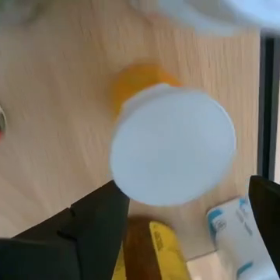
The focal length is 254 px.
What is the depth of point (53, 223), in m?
0.06
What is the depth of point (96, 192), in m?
0.09
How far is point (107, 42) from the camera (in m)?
0.13
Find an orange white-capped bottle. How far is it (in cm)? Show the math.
Position in the image: (172, 145)
Edges: (112, 134), (234, 136)
Apparent size = √((234 - 112)² + (136 - 134)²) = 122 px
Real size ≈ 4.1 cm
Depth = focal length × real size / apparent size = 254 × 4.1 / 122 = 8.5 cm
